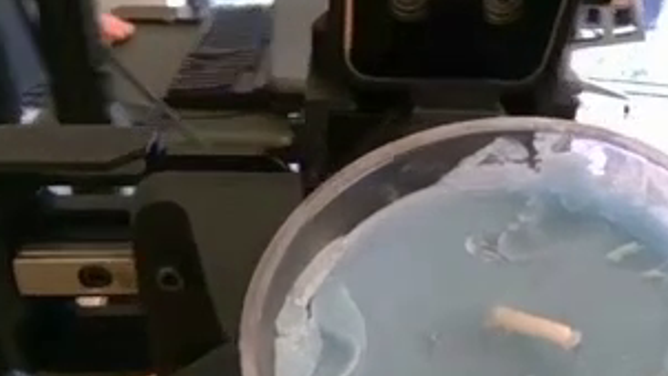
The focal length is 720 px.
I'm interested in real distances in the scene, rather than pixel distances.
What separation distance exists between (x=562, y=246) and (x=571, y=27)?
0.243 ft

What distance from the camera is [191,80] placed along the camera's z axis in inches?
43.80

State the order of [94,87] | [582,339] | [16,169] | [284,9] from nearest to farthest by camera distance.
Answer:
1. [582,339]
2. [16,169]
3. [94,87]
4. [284,9]

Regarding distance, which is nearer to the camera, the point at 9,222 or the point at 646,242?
the point at 646,242

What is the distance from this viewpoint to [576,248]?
0.079 meters

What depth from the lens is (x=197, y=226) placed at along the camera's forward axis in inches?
5.19

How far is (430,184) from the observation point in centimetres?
8.8

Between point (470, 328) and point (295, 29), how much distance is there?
1.103 metres

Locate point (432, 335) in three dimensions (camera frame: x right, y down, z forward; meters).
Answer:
(0.011, 0.016, 0.078)

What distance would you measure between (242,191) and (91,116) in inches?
20.21

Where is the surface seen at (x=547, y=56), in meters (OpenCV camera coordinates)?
(0.044, -0.027, 0.144)

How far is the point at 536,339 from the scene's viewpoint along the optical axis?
2.94 inches

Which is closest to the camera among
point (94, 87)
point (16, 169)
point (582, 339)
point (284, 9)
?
point (582, 339)

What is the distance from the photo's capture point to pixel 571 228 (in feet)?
0.263

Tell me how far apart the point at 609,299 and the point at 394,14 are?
8.2 cm

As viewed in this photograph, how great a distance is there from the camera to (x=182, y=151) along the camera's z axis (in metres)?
0.138

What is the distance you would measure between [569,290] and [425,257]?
0.056 feet

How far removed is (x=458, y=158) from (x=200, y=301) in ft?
0.234

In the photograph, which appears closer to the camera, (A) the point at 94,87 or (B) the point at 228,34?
(A) the point at 94,87

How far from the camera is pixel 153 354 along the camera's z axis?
15.4 centimetres

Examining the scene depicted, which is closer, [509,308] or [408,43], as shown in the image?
[509,308]

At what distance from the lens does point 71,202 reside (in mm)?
145

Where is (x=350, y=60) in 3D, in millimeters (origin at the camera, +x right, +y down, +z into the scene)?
(4, -26, 150)
